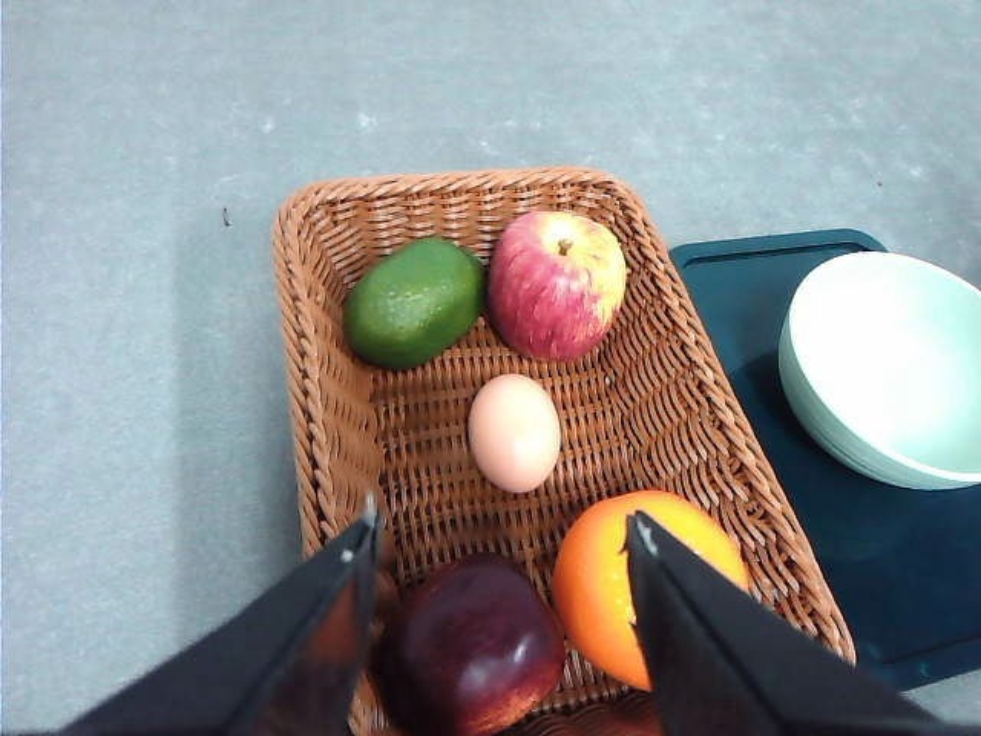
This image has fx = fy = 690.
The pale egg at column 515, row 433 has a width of 42 millimeters.
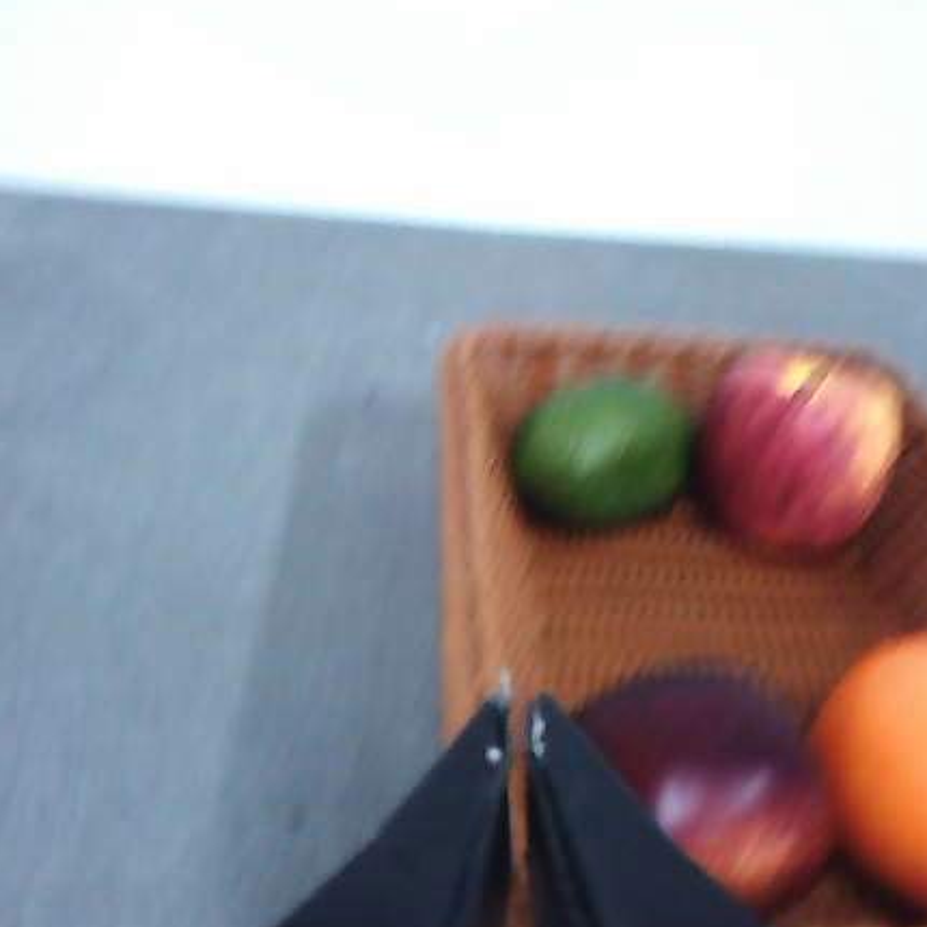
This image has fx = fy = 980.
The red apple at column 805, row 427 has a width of 68 millimeters.
